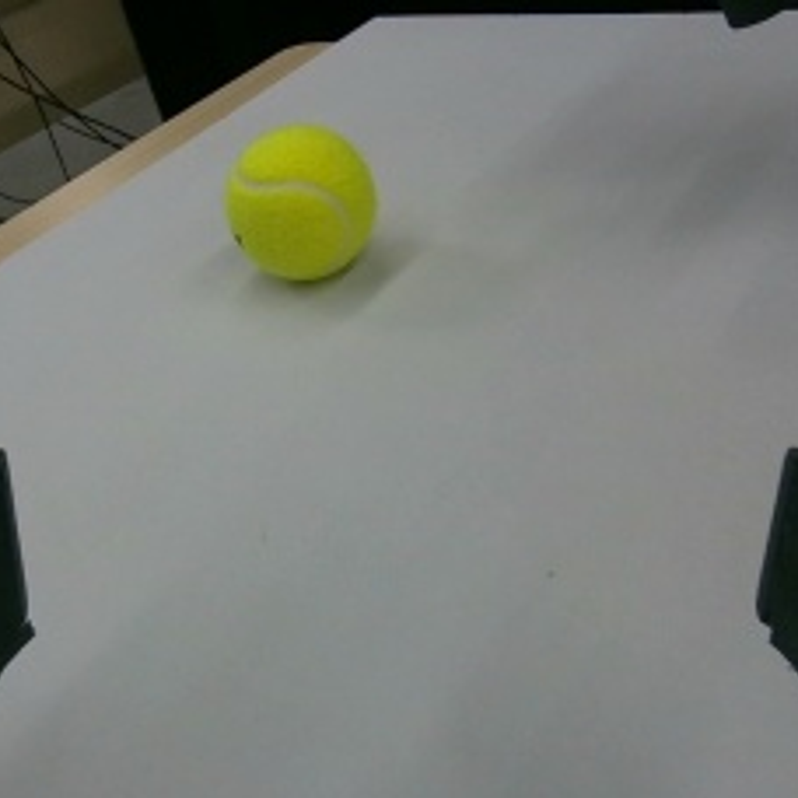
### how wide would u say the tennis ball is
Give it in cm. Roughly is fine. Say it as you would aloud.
Six centimetres

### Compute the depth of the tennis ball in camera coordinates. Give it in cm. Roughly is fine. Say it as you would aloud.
Thirty-one centimetres

